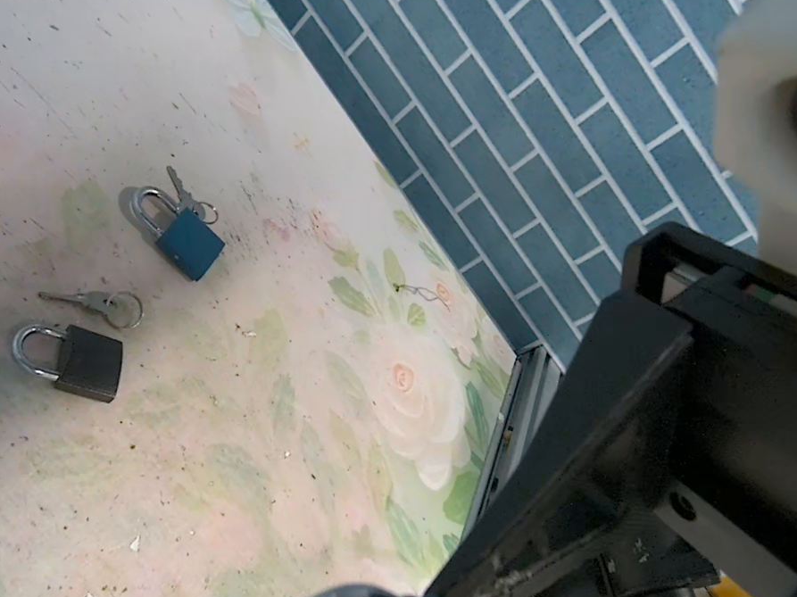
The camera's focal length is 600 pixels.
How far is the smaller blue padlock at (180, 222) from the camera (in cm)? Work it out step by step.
Actual size ≈ 6.5 cm
Edge pixels: (145, 187), (216, 259)
Size in the image = √((216 − 145)² + (259 − 187)²) = 101 px
Distance = focal length × actual size ÷ size in the image = 600 × 6.5 ÷ 101 = 38.6 cm
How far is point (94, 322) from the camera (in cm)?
32.5
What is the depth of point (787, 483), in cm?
12.1
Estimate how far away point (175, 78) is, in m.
0.47
